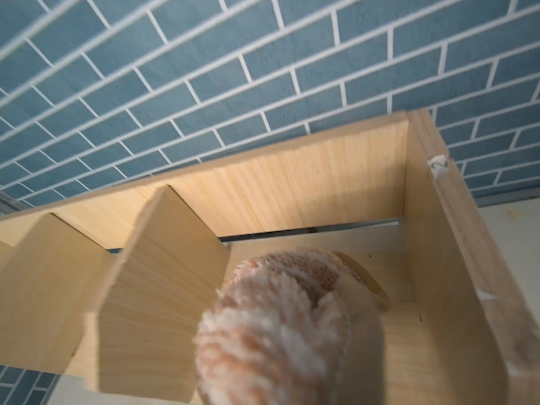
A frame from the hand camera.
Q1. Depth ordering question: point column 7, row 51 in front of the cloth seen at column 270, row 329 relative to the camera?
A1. No

